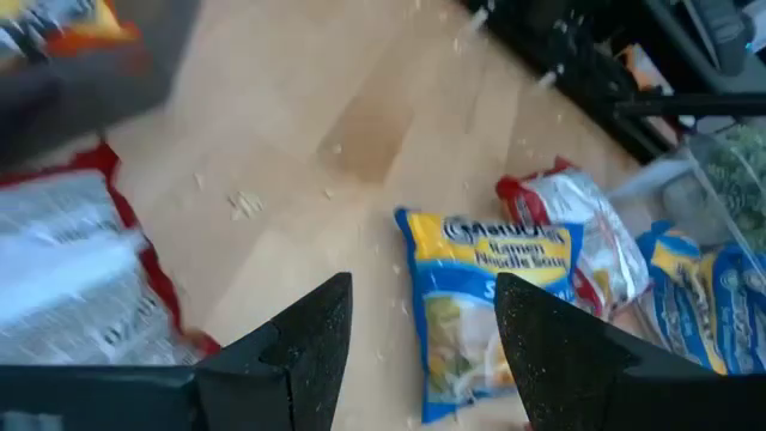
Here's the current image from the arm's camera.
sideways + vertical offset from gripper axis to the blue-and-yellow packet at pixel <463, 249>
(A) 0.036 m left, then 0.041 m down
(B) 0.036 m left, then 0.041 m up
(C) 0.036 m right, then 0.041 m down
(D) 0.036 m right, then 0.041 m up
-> (C)
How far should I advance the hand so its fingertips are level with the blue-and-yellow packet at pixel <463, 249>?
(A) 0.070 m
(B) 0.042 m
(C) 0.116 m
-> (C)
